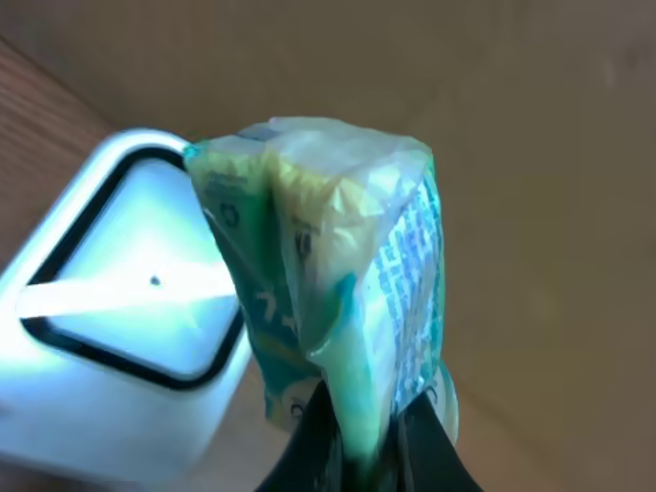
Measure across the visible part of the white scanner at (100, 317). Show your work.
Real size ~ 9.1 cm
Endpoints: (18, 254), (225, 413)
Apparent size = sqrt((225 - 18)**2 + (413 - 254)**2) = 261 px
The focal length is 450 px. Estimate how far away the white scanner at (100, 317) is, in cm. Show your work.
Depth = focal length * real size / apparent size = 450 * 9.1 / 261 = 15.7 cm
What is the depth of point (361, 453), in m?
0.073
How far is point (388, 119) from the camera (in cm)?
23.4
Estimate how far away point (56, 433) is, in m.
0.157
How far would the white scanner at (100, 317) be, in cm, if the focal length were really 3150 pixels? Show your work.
Depth = focal length * real size / apparent size = 3150 * 9.1 / 261 = 109.8 cm
